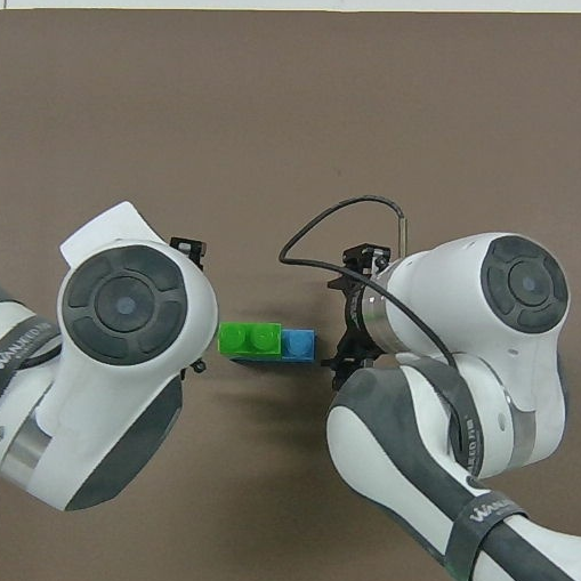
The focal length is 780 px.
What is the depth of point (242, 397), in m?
0.850
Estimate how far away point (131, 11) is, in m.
0.896
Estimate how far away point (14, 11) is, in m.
0.900
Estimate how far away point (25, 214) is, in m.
0.875
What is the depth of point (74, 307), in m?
0.430
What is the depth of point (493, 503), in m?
0.463
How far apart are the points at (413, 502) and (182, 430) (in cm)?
41.2
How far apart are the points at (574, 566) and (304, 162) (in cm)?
58.7
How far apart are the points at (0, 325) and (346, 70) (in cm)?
56.5
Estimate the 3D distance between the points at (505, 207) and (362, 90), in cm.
20.9
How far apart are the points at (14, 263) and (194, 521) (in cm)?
34.7
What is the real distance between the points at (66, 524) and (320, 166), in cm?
48.1
